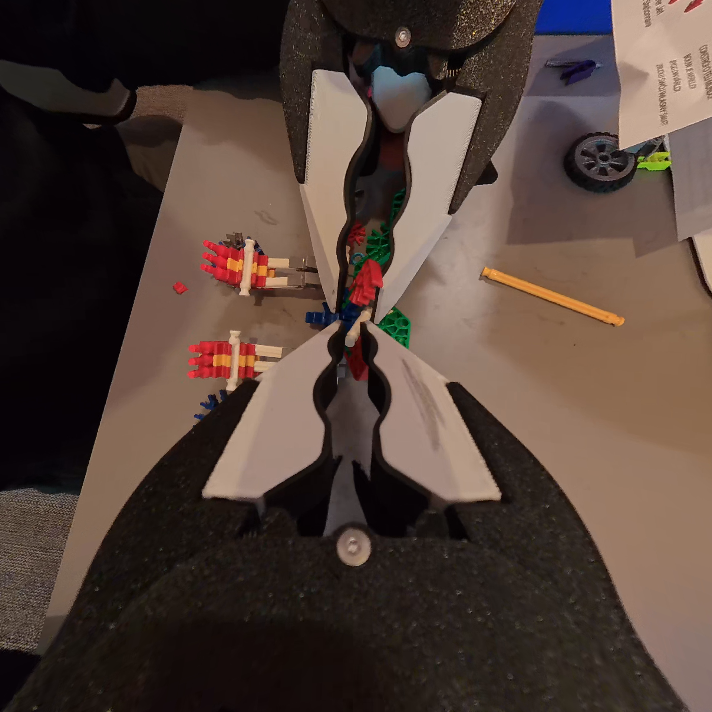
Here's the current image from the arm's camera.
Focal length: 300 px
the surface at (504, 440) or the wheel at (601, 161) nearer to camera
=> The surface at (504, 440).
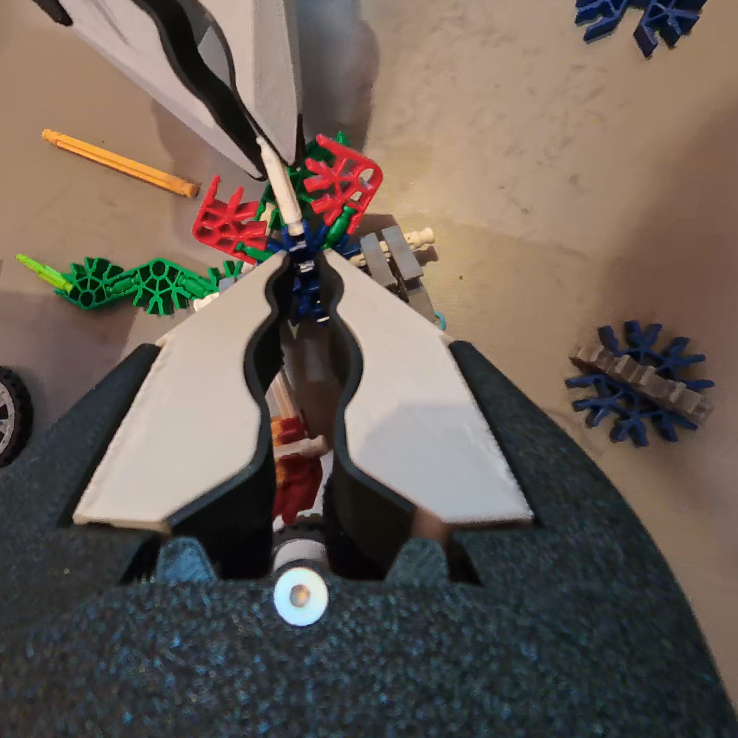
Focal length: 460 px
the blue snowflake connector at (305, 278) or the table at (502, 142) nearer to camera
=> The blue snowflake connector.
